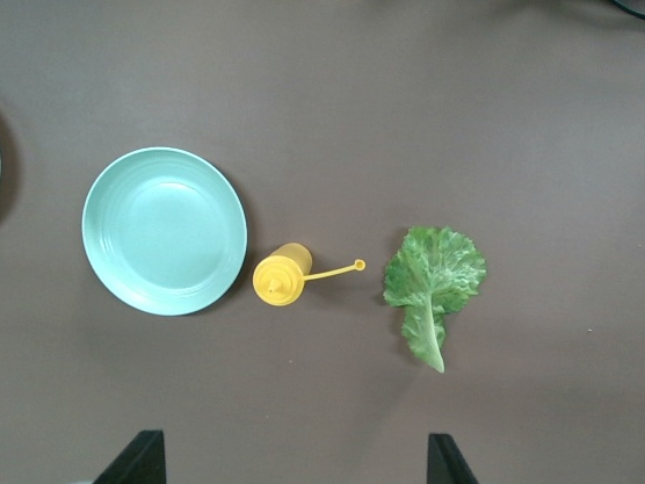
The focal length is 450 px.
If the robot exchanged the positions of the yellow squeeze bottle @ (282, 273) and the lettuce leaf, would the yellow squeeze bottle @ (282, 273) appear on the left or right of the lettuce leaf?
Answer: right
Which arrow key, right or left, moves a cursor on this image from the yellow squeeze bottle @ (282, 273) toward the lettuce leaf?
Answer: right
